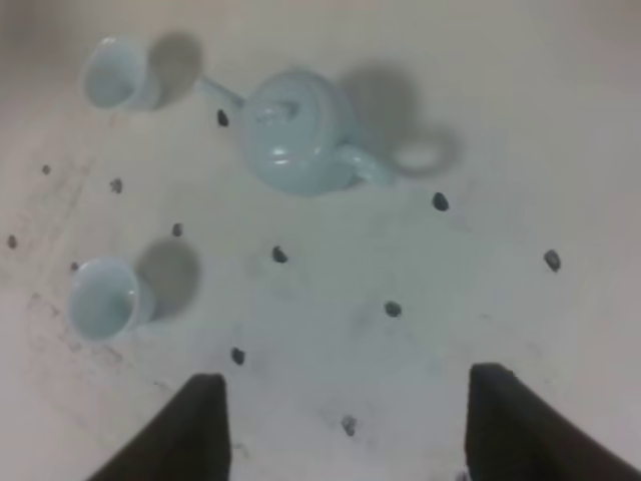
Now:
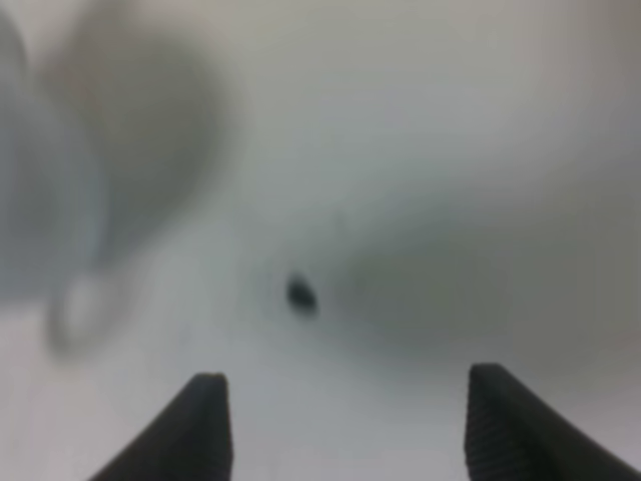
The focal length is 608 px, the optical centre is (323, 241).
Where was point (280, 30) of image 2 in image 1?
[430, 91]
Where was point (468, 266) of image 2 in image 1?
[527, 205]
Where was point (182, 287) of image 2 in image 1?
[377, 219]
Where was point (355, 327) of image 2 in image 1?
[464, 238]
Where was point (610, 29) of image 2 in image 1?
[611, 76]
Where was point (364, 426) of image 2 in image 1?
[468, 290]
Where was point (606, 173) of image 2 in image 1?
[608, 153]
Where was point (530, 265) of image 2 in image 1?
[563, 203]
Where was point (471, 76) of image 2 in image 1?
[530, 106]
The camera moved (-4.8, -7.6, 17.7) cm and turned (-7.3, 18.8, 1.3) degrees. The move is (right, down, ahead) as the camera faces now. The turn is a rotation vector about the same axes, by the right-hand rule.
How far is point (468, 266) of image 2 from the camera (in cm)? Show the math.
Same point in image 1: (527, 205)
Lens distortion: small
Without the rotation = (527, 205) rotated by (7.3, -18.8, -1.3) degrees = (320, 127)
Disparity in x = 320 - 468 = -148 px
Pixels from centre = 320 - 323 = -3 px
Depth = (focal length * move right - pixels from centre * move ahead) / disparity = (608 * (-4.8) - (-3) * 17.7) / (-148) = (-2918.4 - (-53.1)) / (-148) = -2865.3 / (-148) = 19.4 cm
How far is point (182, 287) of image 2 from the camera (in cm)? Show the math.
Same point in image 1: (377, 219)
Lens distortion: small
Without the rotation = (377, 219) rotated by (7.3, -18.8, -1.3) degrees = (172, 139)
Disparity in y = 139 - 287 = -148 px
Pixels from centre = 139 - 241 = -102 px
Depth = (focal length * move down - pixels from centre * move ahead) / disparity = (608 * (-7.6) - (-102) * 17.7) / (-148) = (-4620.8 - (-1805.4)) / (-148) = -2815.4 / (-148) = 19.0 cm
